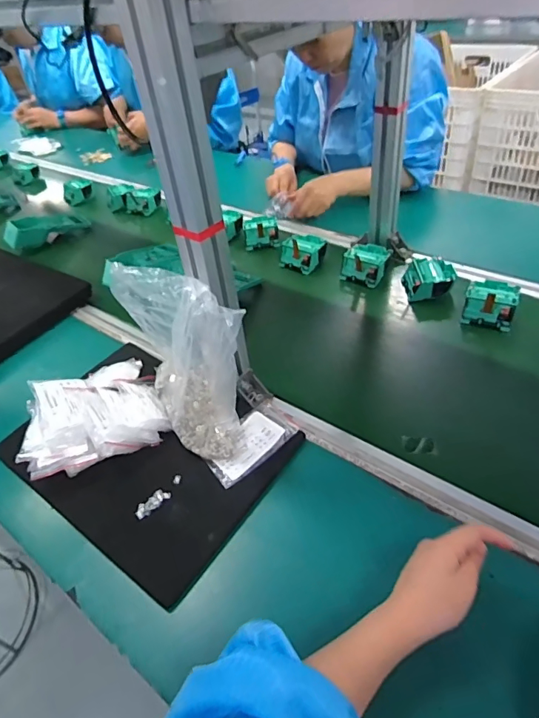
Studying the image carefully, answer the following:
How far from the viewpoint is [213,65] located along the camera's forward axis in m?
0.41

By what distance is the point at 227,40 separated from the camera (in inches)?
16.61

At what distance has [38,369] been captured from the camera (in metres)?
0.75

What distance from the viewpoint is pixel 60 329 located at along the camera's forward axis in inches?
32.46

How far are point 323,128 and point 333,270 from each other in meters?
0.42

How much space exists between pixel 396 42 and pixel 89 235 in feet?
2.66

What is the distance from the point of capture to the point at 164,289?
0.49 meters

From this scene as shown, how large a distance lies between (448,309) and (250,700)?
0.62 m

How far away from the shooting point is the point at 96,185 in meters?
1.25

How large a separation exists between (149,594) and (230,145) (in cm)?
134.8

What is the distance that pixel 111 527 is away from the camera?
51.9cm

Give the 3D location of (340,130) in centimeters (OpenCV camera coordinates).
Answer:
(16.5, -52.8, 105.8)

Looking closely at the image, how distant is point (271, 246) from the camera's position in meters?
0.96

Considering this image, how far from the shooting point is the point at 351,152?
1055 mm

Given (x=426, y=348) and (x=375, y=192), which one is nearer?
(x=426, y=348)

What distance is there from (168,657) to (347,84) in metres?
1.09

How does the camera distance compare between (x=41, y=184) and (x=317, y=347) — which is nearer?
(x=317, y=347)

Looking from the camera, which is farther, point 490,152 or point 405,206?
point 490,152

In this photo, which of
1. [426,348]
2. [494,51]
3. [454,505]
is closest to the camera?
[454,505]

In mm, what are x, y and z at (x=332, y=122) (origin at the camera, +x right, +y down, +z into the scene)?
(146, -552, 1068)

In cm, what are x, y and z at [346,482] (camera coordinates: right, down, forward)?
(9.0, 14.4, 53.4)

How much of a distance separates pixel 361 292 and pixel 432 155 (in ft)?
1.42

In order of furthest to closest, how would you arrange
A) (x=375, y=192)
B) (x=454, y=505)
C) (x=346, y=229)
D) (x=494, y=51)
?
(x=494, y=51) > (x=346, y=229) > (x=375, y=192) > (x=454, y=505)
